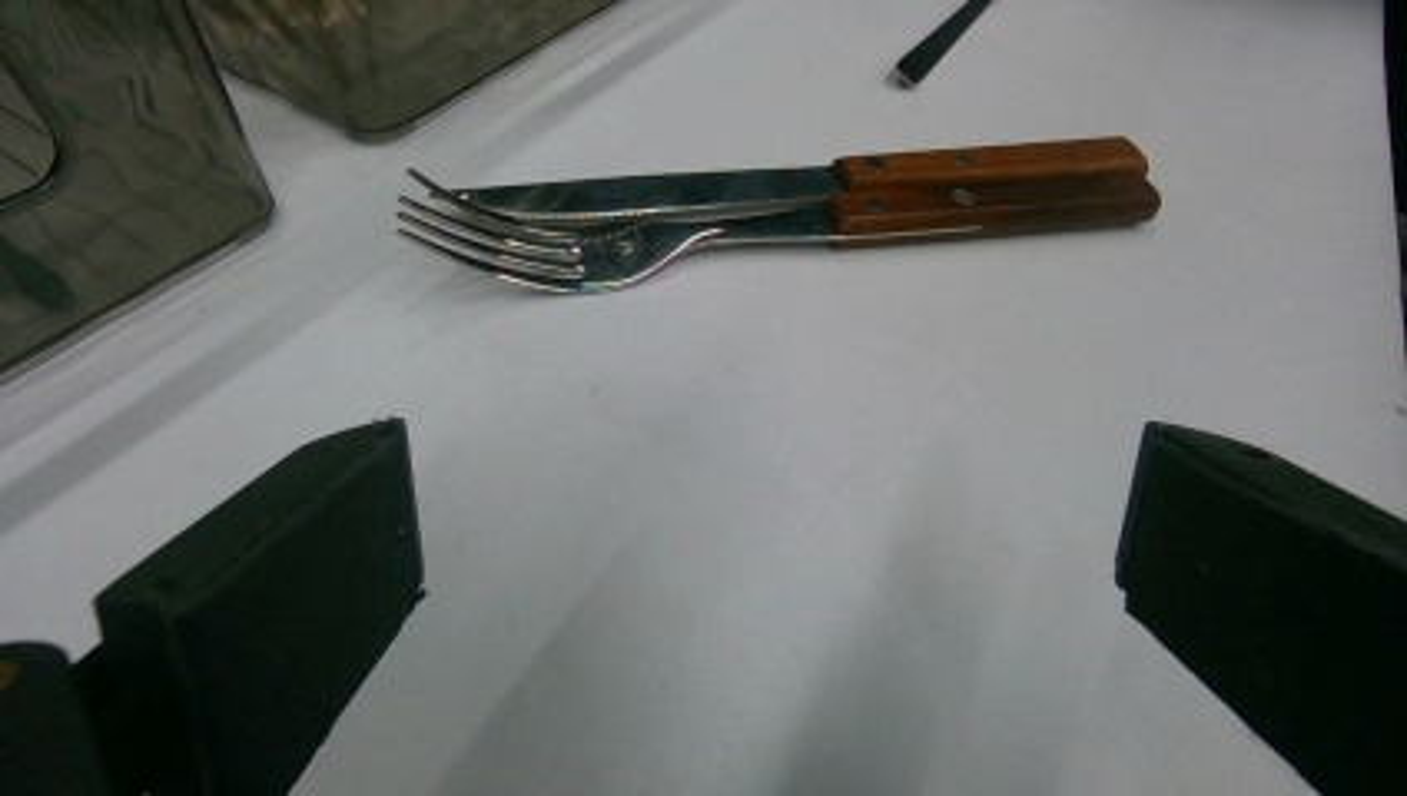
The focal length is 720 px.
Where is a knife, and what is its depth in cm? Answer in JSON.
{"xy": [701, 194], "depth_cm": 19.0}
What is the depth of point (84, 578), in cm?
12.2
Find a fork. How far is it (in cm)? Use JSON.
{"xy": [602, 257], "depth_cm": 17.7}
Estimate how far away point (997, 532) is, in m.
0.145
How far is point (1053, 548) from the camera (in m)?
0.143
